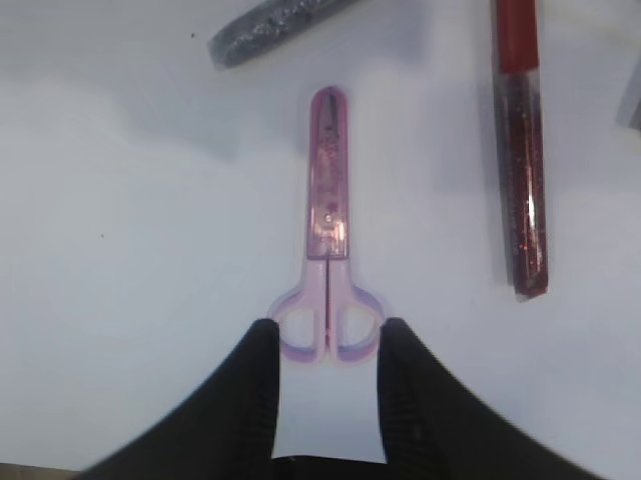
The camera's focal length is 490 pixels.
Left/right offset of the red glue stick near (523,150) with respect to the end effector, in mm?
75 millimetres to the right to line up with the red glue stick near (523,150).
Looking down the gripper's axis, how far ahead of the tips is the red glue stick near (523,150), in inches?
3.5 inches more.
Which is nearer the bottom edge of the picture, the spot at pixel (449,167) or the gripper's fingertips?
The gripper's fingertips are closer to the bottom edge than the spot at pixel (449,167).
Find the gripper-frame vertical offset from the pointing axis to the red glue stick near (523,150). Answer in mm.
For the arm to point straight at the red glue stick near (523,150), its up/down shift in the gripper frame is 31 millimetres up.
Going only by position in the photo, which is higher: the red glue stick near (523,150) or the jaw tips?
In the photo, the red glue stick near (523,150) appears higher than the jaw tips.
